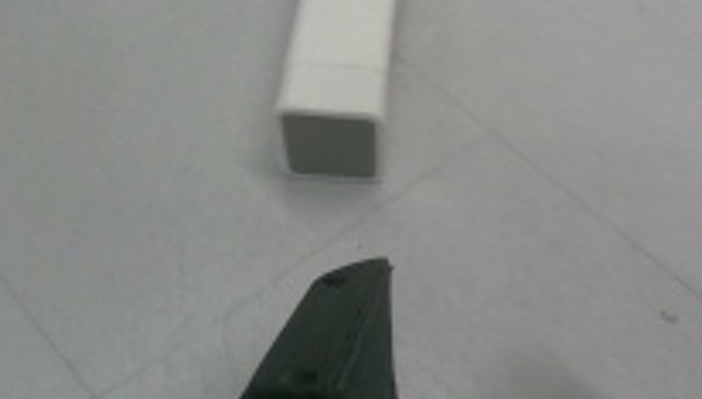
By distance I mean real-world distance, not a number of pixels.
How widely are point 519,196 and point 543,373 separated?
1.57 inches

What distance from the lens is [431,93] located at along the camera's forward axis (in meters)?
0.168

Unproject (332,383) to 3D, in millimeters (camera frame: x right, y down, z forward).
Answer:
(-2, 17, 70)

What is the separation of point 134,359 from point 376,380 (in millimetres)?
59

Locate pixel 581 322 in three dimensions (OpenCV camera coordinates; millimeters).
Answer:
(42, 22, 130)

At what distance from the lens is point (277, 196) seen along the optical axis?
15.2 cm

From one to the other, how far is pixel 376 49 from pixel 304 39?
0.045 feet

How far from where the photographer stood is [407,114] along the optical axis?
164 millimetres

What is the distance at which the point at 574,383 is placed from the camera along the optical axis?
0.123 metres

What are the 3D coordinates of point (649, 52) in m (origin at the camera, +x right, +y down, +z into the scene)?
(0.072, -0.036, 0.175)

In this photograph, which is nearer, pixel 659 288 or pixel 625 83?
pixel 659 288

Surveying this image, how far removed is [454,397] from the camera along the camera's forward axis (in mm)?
123

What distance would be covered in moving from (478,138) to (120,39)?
0.084 m

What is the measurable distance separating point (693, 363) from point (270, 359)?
3.37 inches

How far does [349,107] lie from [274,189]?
26 mm

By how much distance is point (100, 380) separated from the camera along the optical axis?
12.9 cm

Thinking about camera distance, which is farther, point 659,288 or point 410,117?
point 410,117

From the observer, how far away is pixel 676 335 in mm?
128

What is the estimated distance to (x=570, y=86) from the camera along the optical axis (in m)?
0.168

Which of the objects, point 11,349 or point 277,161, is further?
point 277,161

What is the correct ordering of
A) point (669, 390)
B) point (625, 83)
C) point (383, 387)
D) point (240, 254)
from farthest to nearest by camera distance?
point (625, 83)
point (240, 254)
point (669, 390)
point (383, 387)

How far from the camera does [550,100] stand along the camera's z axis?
16.6 cm

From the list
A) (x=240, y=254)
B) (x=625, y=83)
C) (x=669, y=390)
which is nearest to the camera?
(x=669, y=390)
